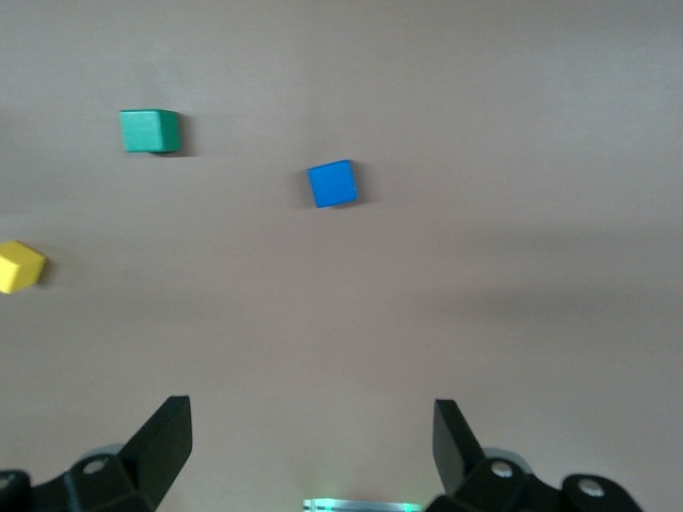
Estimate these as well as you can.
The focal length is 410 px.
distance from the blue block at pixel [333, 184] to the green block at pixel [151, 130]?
My estimate is 229 mm.
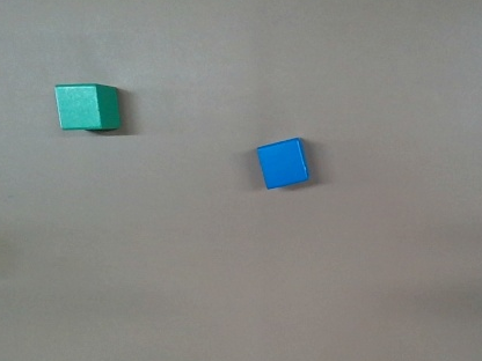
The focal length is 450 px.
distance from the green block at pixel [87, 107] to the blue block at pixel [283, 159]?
My estimate is 228 mm.
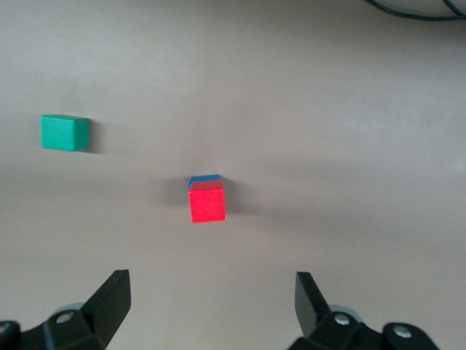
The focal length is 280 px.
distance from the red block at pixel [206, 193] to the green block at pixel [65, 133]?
My estimate is 228 mm.
